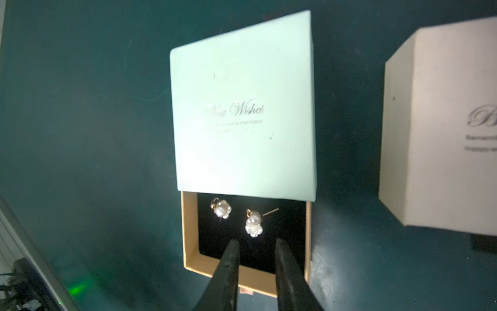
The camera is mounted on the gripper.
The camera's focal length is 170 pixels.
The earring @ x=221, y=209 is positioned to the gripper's left.
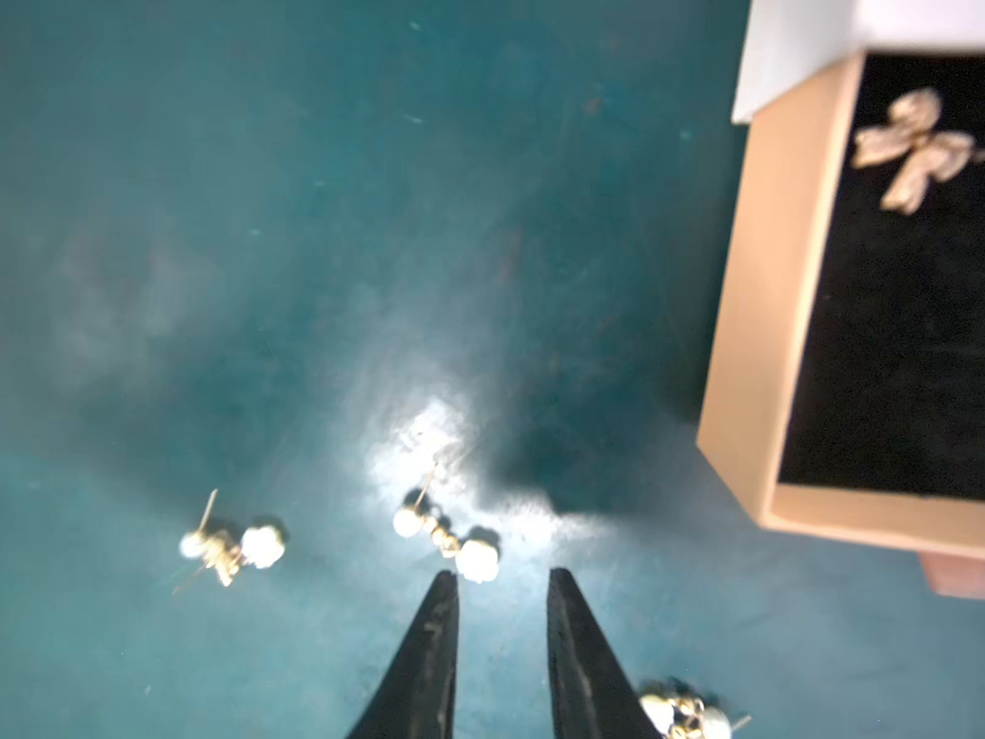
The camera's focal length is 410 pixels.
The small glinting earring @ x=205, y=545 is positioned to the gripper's left.
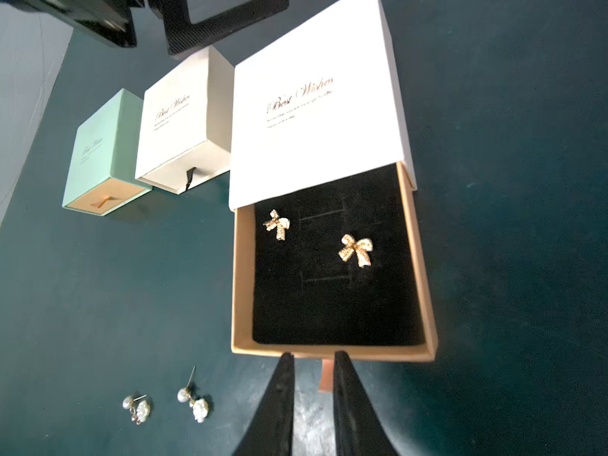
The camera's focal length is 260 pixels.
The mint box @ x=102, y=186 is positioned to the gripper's left.
